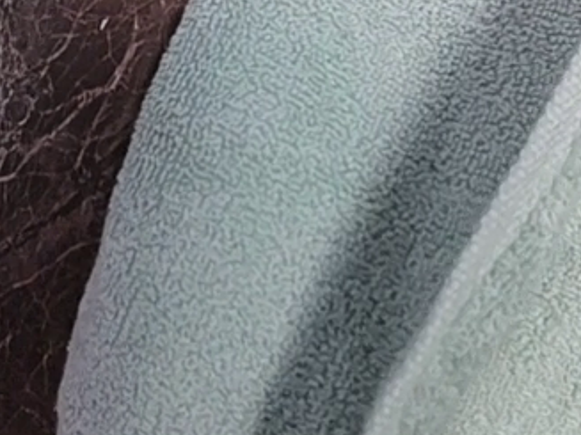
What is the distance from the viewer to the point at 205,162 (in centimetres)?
13.4

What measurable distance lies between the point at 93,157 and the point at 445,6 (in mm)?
90

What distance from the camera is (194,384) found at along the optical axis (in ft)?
0.433

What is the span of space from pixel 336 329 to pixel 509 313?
0.120 ft

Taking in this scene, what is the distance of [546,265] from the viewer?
4.74 inches

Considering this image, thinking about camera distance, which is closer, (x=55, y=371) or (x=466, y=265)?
(x=466, y=265)

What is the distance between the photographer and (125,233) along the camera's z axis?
13.8cm

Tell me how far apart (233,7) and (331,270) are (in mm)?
64

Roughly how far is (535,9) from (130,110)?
0.097m

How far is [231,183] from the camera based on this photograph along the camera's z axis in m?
0.133

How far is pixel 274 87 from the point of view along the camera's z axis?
13.3 cm

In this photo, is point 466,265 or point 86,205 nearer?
point 466,265

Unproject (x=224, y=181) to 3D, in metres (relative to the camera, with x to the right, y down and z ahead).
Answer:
(-0.014, -0.008, 0.133)

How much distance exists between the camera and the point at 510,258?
4.77 inches

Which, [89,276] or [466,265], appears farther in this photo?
[89,276]

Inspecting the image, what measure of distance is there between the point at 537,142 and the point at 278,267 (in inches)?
2.41

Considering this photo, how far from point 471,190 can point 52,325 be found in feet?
0.347

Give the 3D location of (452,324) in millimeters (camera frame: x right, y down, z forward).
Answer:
(33, 22, 122)

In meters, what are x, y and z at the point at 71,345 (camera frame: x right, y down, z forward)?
(-0.054, 0.031, 0.141)

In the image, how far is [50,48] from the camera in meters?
0.147

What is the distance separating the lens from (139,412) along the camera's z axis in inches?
5.29
